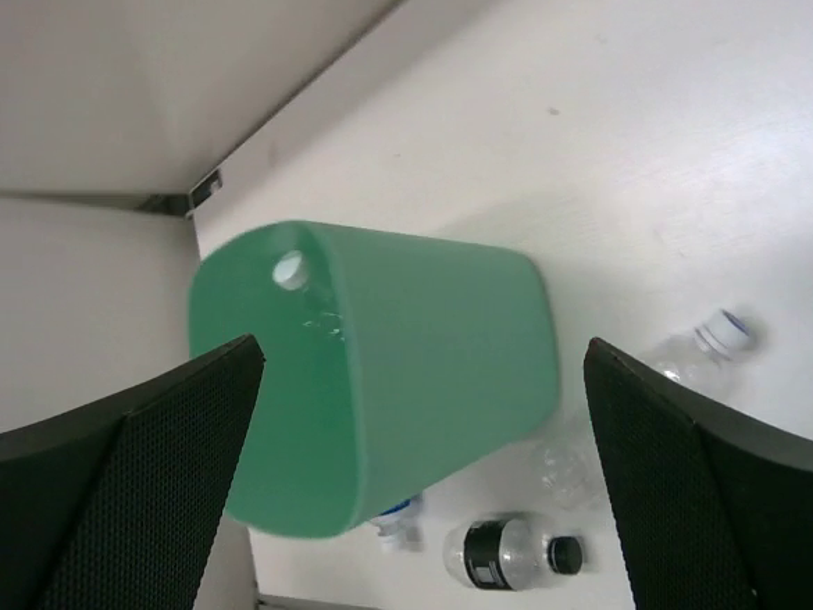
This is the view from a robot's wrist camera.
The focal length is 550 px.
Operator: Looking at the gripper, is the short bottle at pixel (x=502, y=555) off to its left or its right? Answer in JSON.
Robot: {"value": "right"}
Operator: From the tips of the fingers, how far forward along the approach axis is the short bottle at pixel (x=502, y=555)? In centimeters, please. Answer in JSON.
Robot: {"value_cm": 4.0}
